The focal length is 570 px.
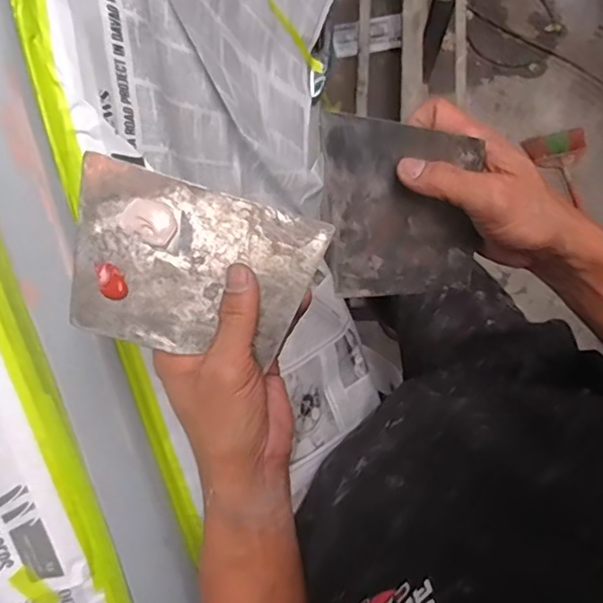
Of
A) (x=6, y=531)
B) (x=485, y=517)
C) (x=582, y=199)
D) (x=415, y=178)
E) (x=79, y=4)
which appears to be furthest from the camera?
(x=582, y=199)

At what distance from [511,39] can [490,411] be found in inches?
103.46

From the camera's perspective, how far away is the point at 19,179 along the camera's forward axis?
0.377 m

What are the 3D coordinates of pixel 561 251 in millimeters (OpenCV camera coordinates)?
(161, -31, 355)

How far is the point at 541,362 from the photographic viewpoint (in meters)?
0.513

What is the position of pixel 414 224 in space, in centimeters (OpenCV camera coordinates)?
(7.7, -5.2, 38.9)

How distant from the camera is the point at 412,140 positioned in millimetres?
351

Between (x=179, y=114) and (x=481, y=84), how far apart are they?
2.326 m

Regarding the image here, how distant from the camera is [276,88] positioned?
2.696ft

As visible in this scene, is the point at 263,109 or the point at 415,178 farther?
the point at 263,109

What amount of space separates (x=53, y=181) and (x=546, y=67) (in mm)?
2652

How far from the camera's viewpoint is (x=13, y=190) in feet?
1.238

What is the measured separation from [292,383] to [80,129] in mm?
282

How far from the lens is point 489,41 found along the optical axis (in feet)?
8.322

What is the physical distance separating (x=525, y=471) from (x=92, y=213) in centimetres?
26.7

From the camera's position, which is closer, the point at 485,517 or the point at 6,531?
the point at 485,517

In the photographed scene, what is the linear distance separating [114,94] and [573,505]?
1.291 ft

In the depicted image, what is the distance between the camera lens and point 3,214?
1.242 feet

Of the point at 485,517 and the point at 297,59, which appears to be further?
the point at 297,59

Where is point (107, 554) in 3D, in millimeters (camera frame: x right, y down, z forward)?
(-161, 210, 476)

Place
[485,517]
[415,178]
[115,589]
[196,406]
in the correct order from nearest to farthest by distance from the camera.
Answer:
[485,517]
[196,406]
[415,178]
[115,589]

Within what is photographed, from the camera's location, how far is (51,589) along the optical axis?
1.526 ft

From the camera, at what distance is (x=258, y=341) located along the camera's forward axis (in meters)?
0.335
